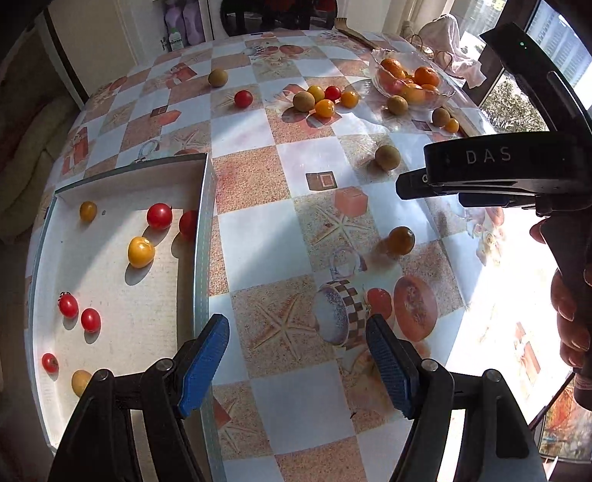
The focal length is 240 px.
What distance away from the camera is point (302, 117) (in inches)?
9.51

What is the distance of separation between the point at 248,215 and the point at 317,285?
0.263 feet

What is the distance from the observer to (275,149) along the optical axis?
0.222 meters

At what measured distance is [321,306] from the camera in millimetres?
167

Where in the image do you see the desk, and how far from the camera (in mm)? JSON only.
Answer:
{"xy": [257, 242], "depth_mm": 184}

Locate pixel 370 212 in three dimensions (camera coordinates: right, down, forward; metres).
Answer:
(0.064, -0.025, 0.198)

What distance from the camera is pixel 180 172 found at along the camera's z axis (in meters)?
0.188

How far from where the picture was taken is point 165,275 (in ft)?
0.551

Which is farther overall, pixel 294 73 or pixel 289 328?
pixel 294 73

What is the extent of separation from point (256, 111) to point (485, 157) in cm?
24.2

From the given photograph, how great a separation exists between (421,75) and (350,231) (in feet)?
0.921

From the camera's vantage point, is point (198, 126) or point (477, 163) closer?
point (477, 163)

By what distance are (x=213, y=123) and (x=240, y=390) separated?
0.266 meters

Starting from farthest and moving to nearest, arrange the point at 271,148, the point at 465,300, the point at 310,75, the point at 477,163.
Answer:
1. the point at 310,75
2. the point at 271,148
3. the point at 465,300
4. the point at 477,163

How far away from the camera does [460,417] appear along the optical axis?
12.8 cm

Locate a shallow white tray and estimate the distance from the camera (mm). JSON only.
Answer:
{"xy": [203, 223], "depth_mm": 160}

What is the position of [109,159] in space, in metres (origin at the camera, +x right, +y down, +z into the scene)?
(-0.237, -0.108, 0.219)

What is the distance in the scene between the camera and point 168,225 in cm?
17.8

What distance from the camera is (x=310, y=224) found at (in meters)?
0.192
